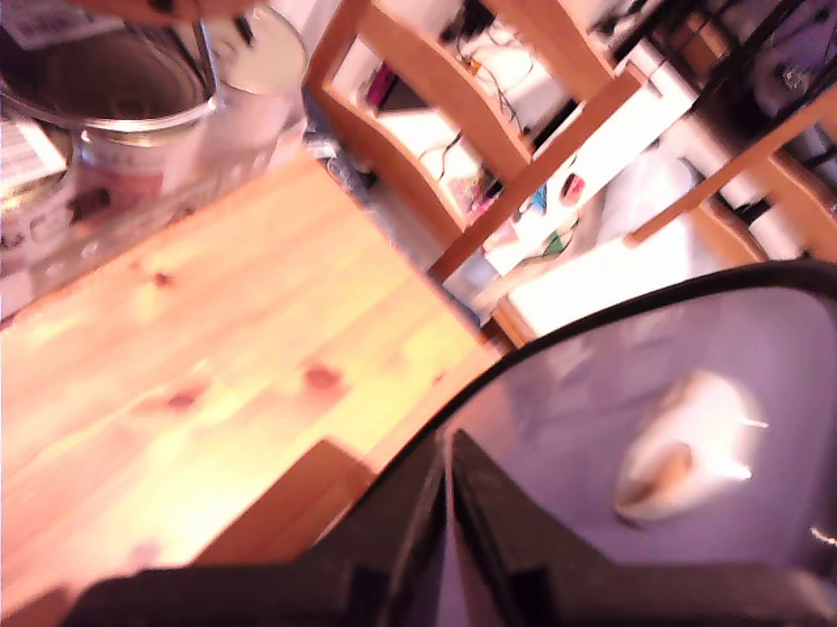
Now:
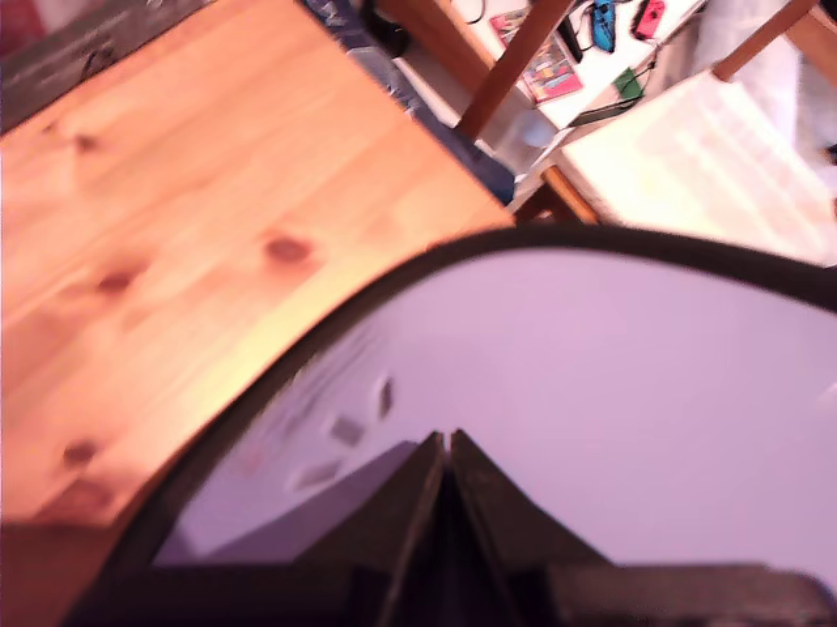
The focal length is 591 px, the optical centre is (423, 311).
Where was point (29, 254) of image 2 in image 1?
[112, 371]
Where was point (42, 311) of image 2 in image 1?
[120, 422]
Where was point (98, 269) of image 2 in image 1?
[169, 387]
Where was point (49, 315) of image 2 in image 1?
[126, 425]
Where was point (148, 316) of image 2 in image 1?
[208, 430]
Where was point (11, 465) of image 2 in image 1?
[86, 561]
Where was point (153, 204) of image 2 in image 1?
[216, 333]
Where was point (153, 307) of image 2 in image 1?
[213, 422]
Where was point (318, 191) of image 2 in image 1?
[347, 329]
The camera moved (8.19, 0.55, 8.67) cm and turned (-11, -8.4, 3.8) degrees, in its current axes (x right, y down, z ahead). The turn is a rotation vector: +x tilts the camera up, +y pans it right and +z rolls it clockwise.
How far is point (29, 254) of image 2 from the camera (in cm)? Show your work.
In image 1: (112, 371)
Lens distortion: small
Corrected for the turn = (112, 371) rotated by (11, 8.4, -3.8) degrees = (217, 273)
Disparity in x = 217 - 29 = 188 px
Pixels from centre = 217 - 423 = -206 px
Depth = (focal length × move right - pixels from centre × move ahead) / disparity = (591 × 8.19 - (-206) × 8.67) / 188 = (4840.29 - (-1786.02)) / 188 = 6626.31 / 188 = 35.2 cm
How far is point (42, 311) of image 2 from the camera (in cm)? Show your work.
In image 1: (120, 422)
Lens distortion: small
Corrected for the turn = (120, 422) rotated by (11, 8.4, -3.8) degrees = (231, 320)
Disparity in x = 231 - 42 = 189 px
Pixels from centre = 231 - 423 = -192 px
Depth = (focal length × move right - pixels from centre × move ahead) / disparity = (591 × 8.19 - (-192) × 8.67) / 189 = (4840.29 - (-1664.64)) / 189 = 6504.93 / 189 = 34.4 cm
